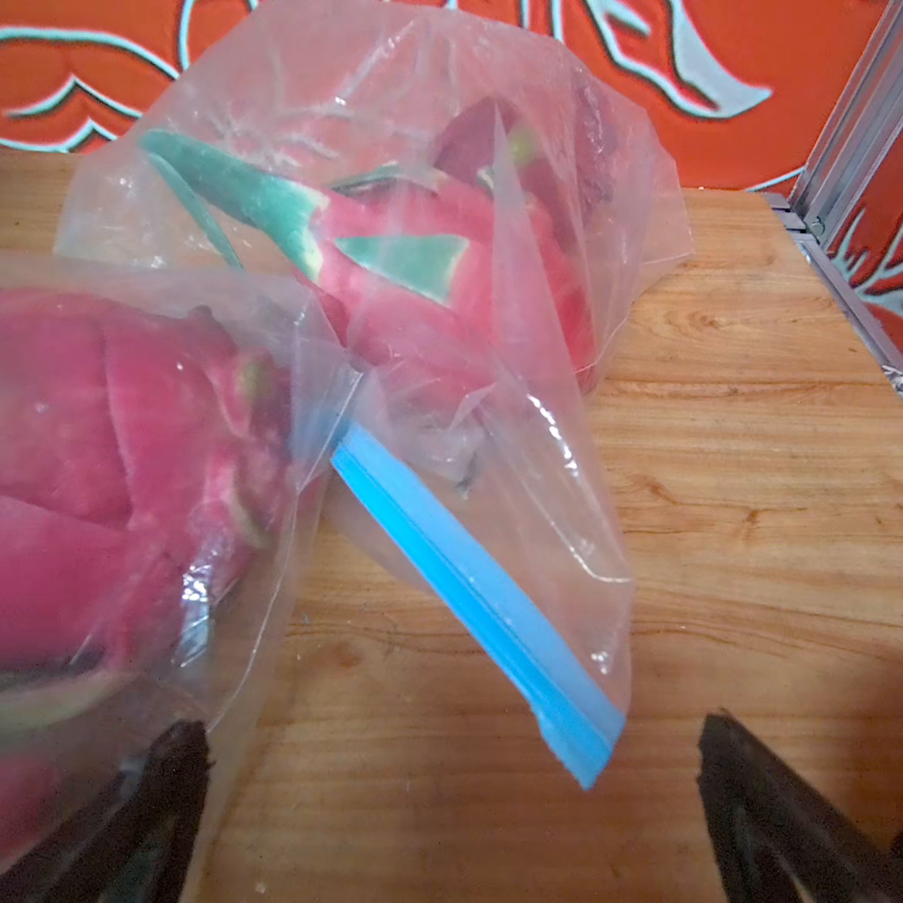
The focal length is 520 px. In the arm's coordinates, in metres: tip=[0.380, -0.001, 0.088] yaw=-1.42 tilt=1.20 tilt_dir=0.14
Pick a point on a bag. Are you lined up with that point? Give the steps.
Bag: at (466, 223)
Going straight down, the gripper lands at: (450, 821)
Error right in the picture ≈ 0.002 m
Error up in the picture ≈ 0.145 m
Picture right, in the arm's axes = (cos(yaw), sin(yaw)) = (cos(-1.42), sin(-1.42)) = (0.150, -0.989)
Picture up, in the arm's axes = (-sin(yaw), cos(yaw)) = (0.989, 0.150)
Move = error right * picture right + error up * picture up = 0.002 * (0.150, -0.989) + 0.145 * (0.989, 0.150) = (0.144, 0.020) m
Target = tip + move = (0.380, -0.001) + (0.144, 0.020) = (0.524, 0.019) m
Distance to move = sqrt(0.144^2 + 0.020^2) = 0.145 m
Lined up (within 0.02 m)? 0.145 >= 0.02, so no
